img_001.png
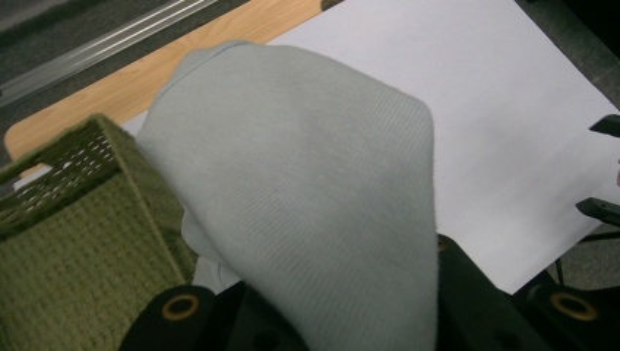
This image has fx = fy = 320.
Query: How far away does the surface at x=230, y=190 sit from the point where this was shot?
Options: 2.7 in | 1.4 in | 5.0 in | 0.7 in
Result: 2.7 in
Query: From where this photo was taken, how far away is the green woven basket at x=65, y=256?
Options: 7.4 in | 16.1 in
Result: 16.1 in
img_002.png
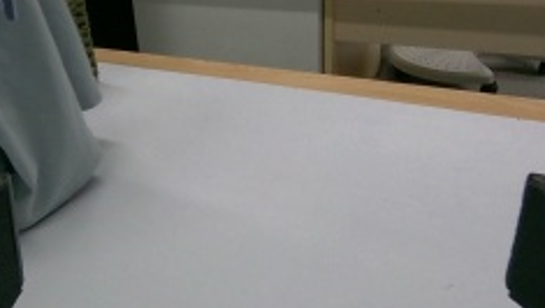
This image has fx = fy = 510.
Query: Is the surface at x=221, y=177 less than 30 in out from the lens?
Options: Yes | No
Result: Yes
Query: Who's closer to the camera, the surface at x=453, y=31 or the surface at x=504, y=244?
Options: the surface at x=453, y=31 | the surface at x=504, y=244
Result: the surface at x=504, y=244
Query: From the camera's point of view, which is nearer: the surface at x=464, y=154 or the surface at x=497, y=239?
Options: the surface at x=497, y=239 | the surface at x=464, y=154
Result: the surface at x=497, y=239
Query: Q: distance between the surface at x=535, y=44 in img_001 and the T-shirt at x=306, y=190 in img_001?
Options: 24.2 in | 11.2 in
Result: 24.2 in
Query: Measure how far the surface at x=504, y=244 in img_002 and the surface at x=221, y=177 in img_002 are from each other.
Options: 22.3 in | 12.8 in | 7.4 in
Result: 7.4 in
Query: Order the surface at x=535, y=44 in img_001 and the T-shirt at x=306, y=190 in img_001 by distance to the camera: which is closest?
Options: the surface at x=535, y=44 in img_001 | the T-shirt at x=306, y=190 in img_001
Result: the T-shirt at x=306, y=190 in img_001
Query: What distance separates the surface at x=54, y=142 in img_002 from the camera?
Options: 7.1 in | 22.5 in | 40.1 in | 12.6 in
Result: 12.6 in
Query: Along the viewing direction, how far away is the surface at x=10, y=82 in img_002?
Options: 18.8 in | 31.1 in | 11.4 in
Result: 11.4 in
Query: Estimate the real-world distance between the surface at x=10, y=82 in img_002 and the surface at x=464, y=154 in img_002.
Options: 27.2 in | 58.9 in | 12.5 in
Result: 12.5 in
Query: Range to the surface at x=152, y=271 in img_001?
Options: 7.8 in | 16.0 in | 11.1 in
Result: 16.0 in
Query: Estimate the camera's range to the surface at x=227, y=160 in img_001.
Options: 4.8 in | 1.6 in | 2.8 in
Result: 2.8 in
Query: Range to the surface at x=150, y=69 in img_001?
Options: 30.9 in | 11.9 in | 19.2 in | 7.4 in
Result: 19.2 in
